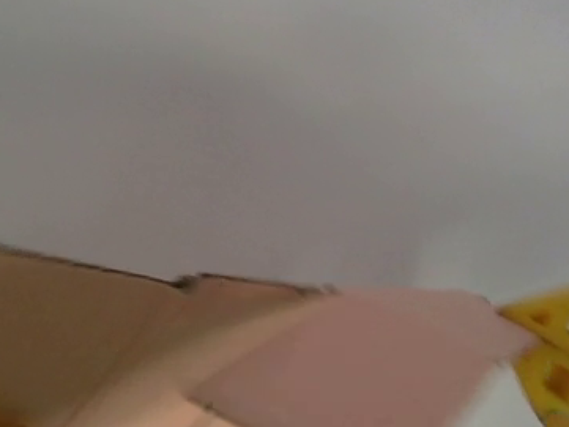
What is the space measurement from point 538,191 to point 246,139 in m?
0.296

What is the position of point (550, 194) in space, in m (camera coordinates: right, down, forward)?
(0.222, -0.016, 0.520)

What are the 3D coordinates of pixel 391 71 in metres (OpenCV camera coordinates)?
(0.069, -0.092, 0.403)

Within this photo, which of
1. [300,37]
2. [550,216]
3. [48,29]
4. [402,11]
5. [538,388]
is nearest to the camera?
[538,388]

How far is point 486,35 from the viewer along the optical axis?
19.31 inches

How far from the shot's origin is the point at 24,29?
248 millimetres

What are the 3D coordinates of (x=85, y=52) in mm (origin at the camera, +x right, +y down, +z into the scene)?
(-86, -69, 265)

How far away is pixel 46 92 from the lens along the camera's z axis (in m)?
0.250

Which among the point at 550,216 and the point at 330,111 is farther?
the point at 550,216

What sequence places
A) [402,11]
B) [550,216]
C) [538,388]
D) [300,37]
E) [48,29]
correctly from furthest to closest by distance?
[550,216], [402,11], [300,37], [48,29], [538,388]

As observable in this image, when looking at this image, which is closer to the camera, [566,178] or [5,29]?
[5,29]

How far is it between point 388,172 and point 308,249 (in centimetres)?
8.7

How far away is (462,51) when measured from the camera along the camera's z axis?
464 millimetres

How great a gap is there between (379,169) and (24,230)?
217 mm

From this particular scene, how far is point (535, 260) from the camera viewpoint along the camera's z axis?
0.486 meters

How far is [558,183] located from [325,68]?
0.904 feet

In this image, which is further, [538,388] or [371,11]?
[371,11]

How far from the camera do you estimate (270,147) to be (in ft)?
1.065

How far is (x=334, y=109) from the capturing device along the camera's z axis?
362 mm

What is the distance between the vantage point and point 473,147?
0.453m

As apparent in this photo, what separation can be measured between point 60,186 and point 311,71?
0.166 m

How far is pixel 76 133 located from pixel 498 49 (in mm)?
367

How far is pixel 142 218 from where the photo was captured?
0.270 metres
